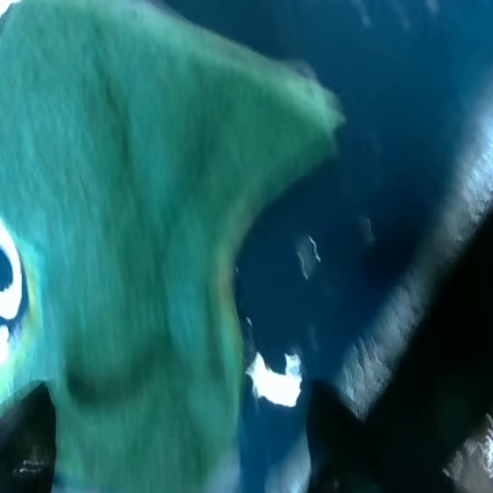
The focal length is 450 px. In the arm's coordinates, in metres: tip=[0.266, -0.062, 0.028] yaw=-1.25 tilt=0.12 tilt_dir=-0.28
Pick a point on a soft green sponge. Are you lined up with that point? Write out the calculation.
Soft green sponge: pixel (140, 247)
Where the gripper would land: (172, 345)
Gap right in the picture ≈ -0.008 m
Gap up in the picture ≈ 0.027 m
Picture right, in the arm's axes = (cos(yaw), sin(yaw)) = (cos(-1.25), sin(-1.25)) = (0.315, -0.949)
Picture up, in the arm's axes = (-sin(yaw), cos(yaw)) = (0.949, 0.315)
Move = gap right × picture right + gap up × picture up = -0.008 × (0.315, -0.949) + 0.027 × (0.949, 0.315) = (0.023, 0.016) m
New position = tip + move = (0.266, -0.062) + (0.023, 0.016) = (0.289, -0.046) m
Distance to move = √(0.023² + 0.016²) = 0.028 m
Lined up (within 0.02 m)? 0.028 ≥ 0.02, so no
